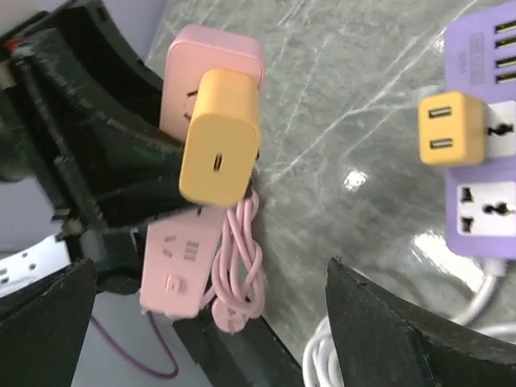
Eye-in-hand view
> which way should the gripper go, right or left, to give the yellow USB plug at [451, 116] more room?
left
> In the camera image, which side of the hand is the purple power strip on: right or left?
right
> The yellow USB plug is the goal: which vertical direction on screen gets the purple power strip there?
down
